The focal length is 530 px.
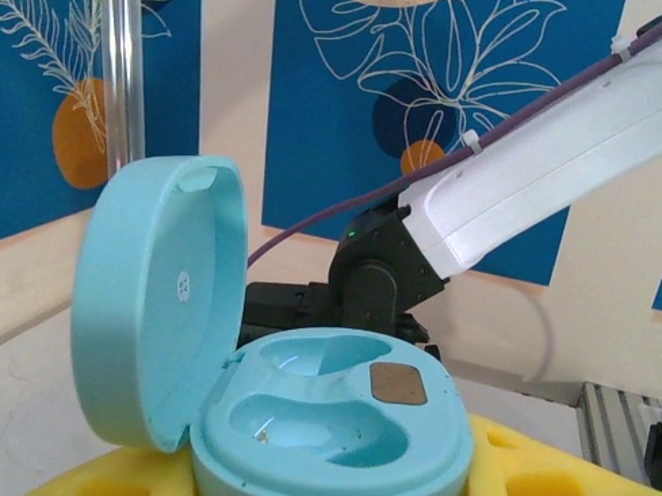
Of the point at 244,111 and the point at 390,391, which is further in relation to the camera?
the point at 244,111

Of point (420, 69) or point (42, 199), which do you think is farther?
point (42, 199)

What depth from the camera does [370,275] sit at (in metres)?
0.321

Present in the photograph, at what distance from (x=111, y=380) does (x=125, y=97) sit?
2.713ft

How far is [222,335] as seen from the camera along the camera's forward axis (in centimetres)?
10.3

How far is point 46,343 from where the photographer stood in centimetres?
68.3

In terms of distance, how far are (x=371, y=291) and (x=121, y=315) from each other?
267 mm

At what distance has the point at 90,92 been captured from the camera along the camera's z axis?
767 mm

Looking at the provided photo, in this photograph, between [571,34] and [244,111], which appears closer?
[571,34]

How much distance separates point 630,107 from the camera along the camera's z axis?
28.7cm

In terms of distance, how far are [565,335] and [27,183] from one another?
742 millimetres

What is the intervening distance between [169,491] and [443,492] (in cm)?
3.5

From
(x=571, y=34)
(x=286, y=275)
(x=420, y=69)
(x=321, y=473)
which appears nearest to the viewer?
(x=321, y=473)

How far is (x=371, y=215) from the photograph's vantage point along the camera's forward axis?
13.94 inches

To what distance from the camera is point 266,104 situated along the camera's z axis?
757 millimetres

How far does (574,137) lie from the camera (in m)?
0.298

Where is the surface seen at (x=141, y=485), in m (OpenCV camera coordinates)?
(-0.025, 0.031, 0.069)

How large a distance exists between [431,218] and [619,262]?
1.508 feet

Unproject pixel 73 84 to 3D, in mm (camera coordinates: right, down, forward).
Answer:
(-358, -228, 734)

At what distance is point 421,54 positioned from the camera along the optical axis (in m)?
0.670

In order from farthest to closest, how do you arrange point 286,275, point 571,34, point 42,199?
point 286,275 > point 42,199 > point 571,34

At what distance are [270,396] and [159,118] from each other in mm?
814

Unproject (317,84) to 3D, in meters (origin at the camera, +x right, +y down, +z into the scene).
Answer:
(-0.018, -0.223, 0.724)
